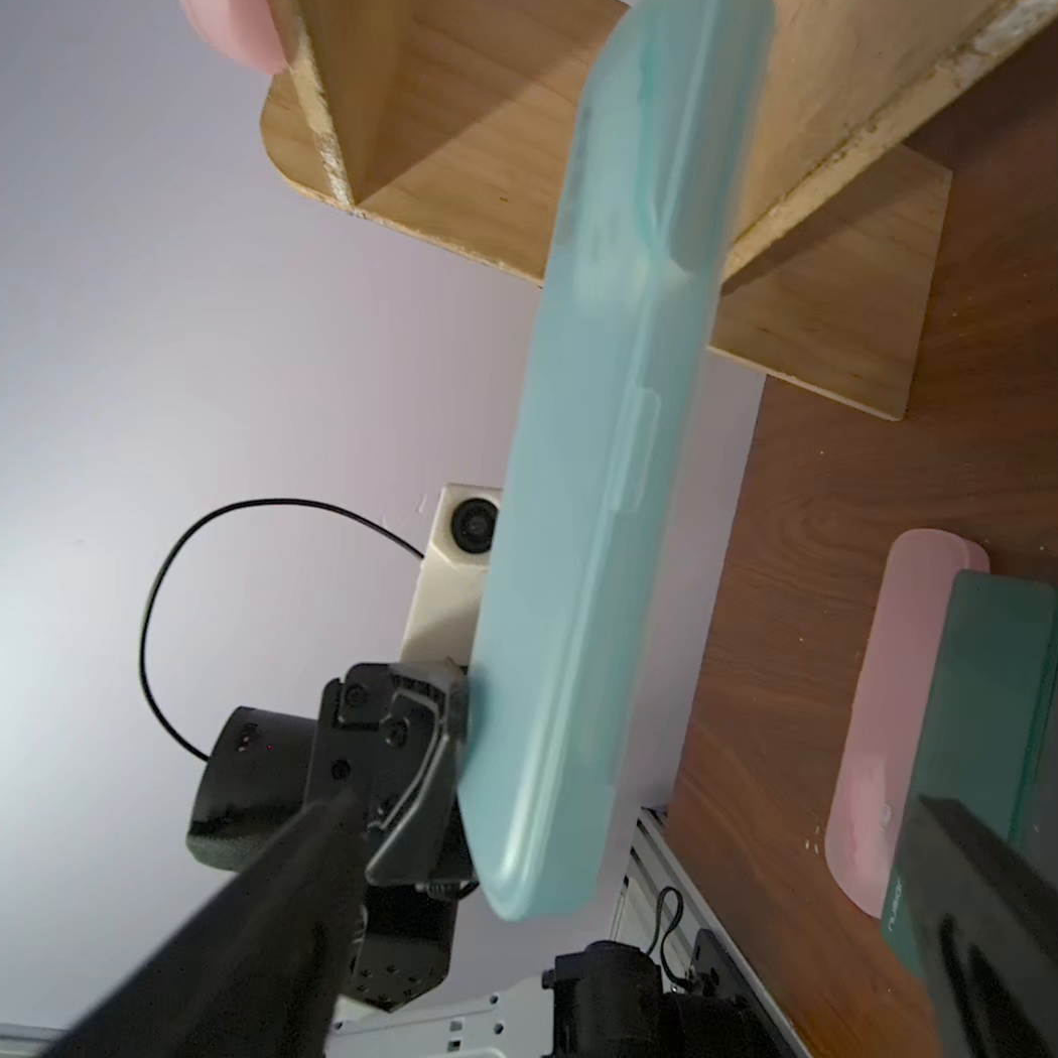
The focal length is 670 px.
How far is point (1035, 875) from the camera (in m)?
0.077
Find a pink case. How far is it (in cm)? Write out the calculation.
Position in the image: (925, 556)
Endpoints: (838, 882), (947, 533)
Apparent span = √((947 - 838)² + (882 - 533)²) = 366 px
Real span ≈ 22.1 cm
Depth = focal length · real span / apparent span = 670 · 22.1 / 366 = 40.5 cm
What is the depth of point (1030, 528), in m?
0.387
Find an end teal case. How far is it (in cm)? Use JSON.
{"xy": [656, 161], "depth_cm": 14.5}
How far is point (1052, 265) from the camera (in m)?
0.421
